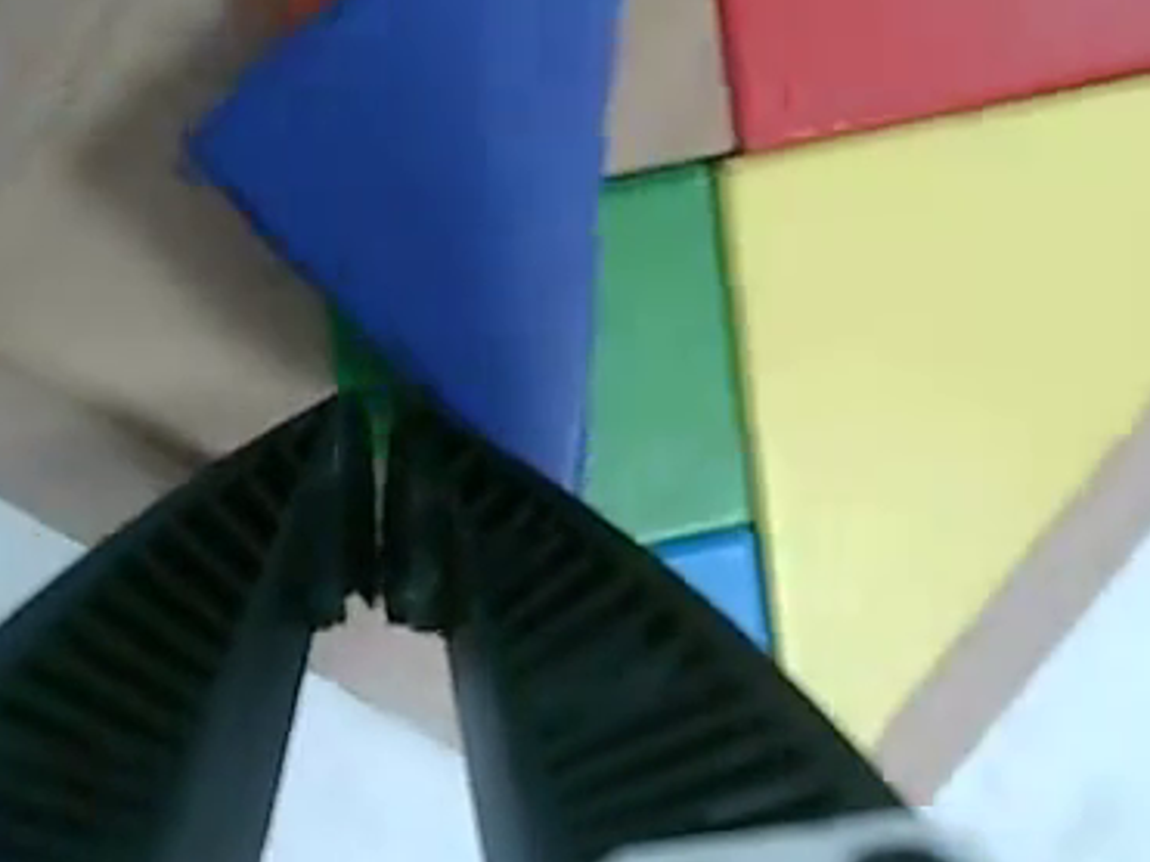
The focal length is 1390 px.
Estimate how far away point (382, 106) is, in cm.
11.4
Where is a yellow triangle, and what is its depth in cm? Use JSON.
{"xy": [971, 293], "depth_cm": 12.6}
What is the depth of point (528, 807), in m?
0.09
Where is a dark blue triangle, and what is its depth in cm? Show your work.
Location: (413, 144)
Edge pixels: (247, 78), (601, 115)
Size in pixels = √((601 − 247)² + (115 − 78)²) = 356 px
Real size ≈ 2.9 cm
Distance from the camera = focal length × real size ÷ size in pixels = 1390 × 2.9 ÷ 356 = 11.3 cm
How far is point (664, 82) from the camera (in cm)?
12.0
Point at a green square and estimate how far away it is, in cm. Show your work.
Location: (667, 438)
Edge pixels: (647, 175), (669, 537)
Size in pixels = √((669 − 647)² + (537 − 175)²) = 363 px
Real size ≈ 3.3 cm
Distance from the camera = focal length × real size ÷ size in pixels = 1390 × 3.3 ÷ 363 = 12.6 cm
